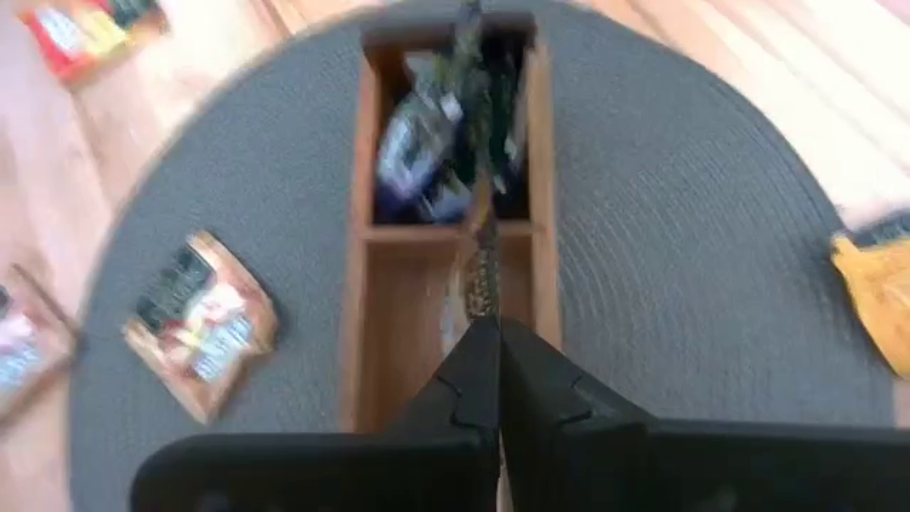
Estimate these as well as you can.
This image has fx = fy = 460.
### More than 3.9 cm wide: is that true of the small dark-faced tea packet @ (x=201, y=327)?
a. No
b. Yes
b

